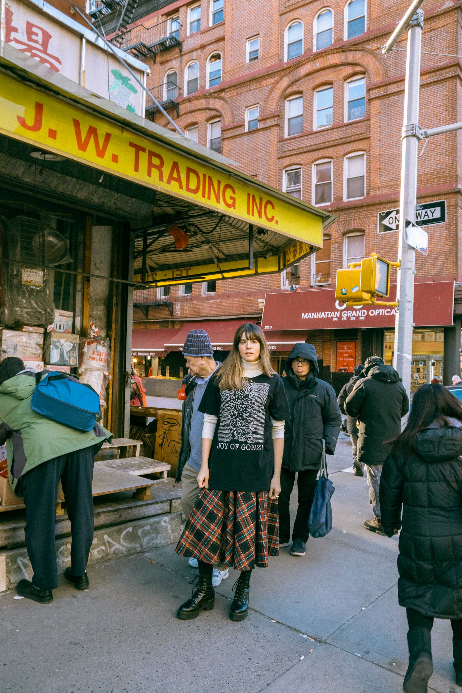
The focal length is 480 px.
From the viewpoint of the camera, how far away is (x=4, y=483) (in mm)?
3561

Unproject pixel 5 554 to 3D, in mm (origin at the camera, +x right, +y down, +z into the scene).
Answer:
(-1608, 1483, 3439)

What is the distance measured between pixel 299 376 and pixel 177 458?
1889 mm

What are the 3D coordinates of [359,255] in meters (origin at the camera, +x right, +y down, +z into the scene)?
(4.93, -3.50, 18.50)

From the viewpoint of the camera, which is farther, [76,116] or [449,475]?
[76,116]

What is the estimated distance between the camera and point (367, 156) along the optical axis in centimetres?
1828

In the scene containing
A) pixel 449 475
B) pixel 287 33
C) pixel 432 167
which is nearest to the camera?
pixel 449 475

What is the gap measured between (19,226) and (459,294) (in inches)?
566

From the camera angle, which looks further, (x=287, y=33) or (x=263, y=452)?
(x=287, y=33)

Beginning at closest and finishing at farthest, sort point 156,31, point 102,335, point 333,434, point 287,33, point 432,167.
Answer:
point 333,434 → point 102,335 → point 432,167 → point 287,33 → point 156,31

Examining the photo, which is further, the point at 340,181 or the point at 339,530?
the point at 340,181

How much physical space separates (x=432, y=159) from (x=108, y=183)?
14680 mm

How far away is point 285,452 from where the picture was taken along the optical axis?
4.50 metres

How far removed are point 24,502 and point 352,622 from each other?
8.05 ft

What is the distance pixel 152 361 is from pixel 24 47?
782 inches

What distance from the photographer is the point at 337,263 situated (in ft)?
61.2

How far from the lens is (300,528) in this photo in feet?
14.9

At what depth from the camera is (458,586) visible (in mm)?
2490

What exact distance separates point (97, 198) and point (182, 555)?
402 centimetres

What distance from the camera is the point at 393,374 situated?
5168 millimetres

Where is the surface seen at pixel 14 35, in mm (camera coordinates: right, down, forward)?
(-2455, -3529, 5457)

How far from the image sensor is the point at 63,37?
19.4 feet

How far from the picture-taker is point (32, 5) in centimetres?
557
